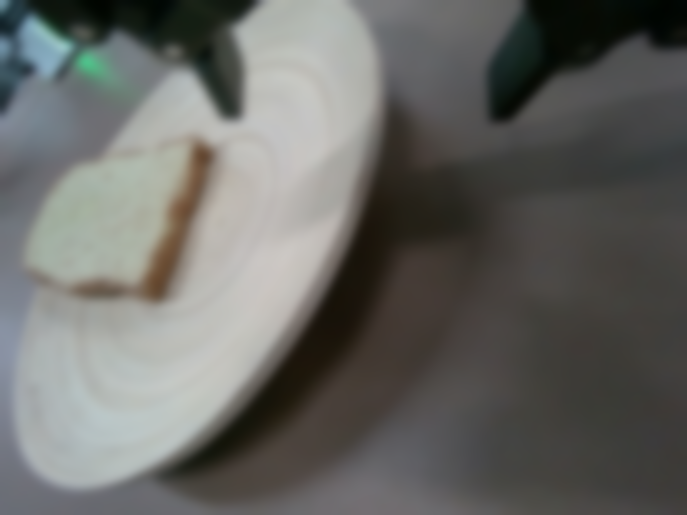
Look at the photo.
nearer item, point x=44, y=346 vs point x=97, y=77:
point x=44, y=346
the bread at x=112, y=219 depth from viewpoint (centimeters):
28.9
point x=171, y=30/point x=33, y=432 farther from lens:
point x=33, y=432
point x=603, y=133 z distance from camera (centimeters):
14.8
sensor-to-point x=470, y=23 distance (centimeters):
21.4
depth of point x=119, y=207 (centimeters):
29.1
